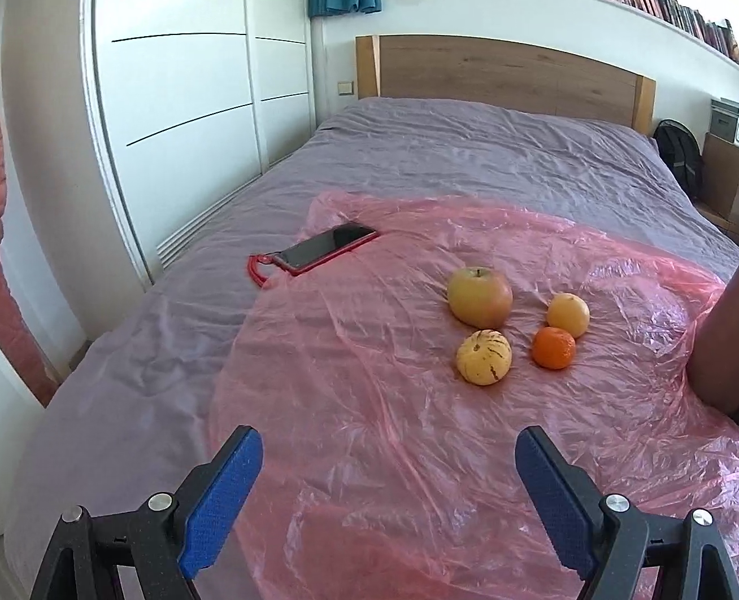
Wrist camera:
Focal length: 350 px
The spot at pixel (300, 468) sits 9.1 inches from the camera.
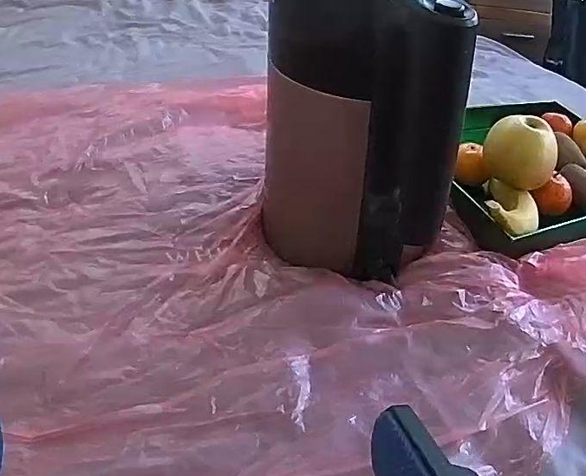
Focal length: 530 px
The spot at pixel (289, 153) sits 14.8 inches from the camera.
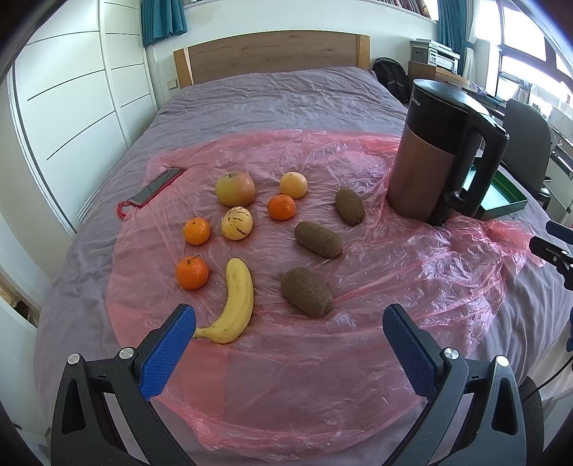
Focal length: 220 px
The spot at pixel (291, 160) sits 18.0 inches from the camera.
